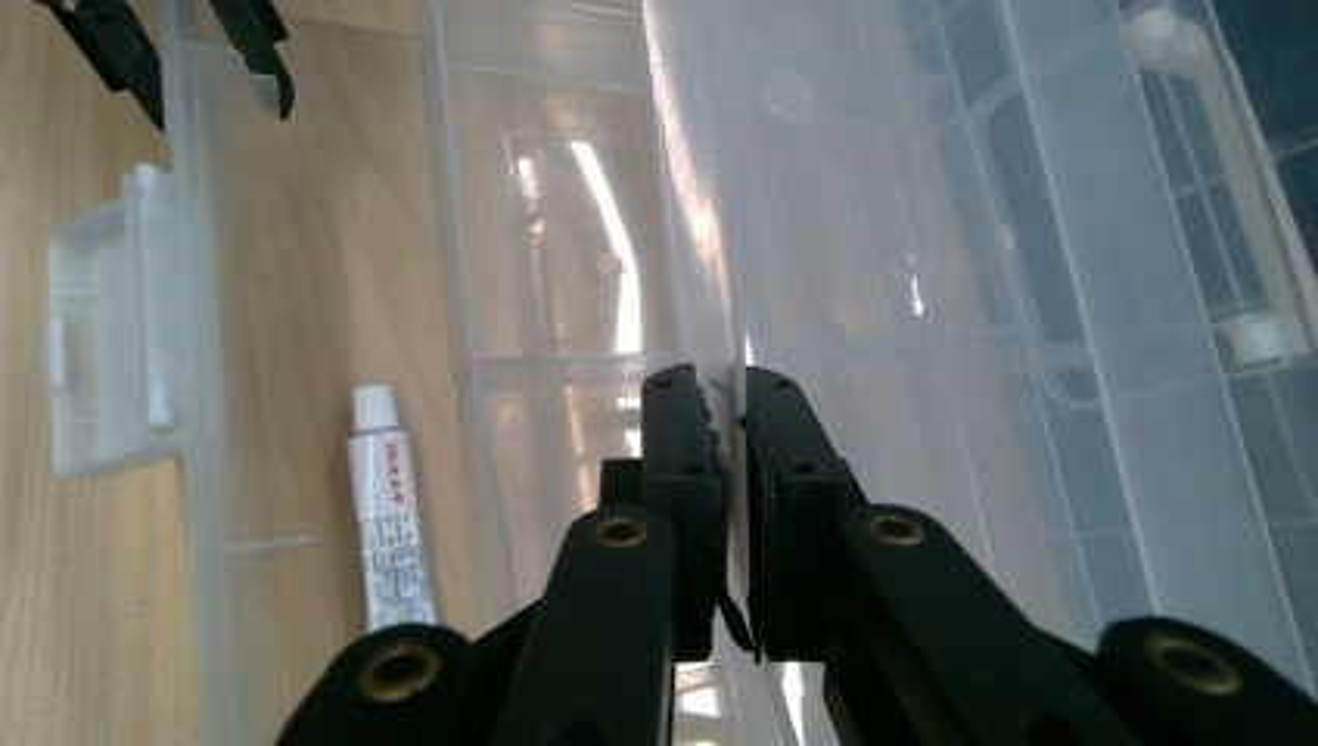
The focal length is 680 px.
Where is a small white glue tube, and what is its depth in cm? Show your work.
Pixel: (387, 520)
Opposite edges: (354, 509), (413, 503)
Apparent span = √((413 - 354)² + (509 - 503)²) = 59 px
Physical span ≈ 1.9 cm
Distance = focal length × physical span / apparent span = 680 × 1.9 / 59 = 21.9 cm
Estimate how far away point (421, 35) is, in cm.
29.9
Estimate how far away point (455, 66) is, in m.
0.30
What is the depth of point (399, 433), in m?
0.24
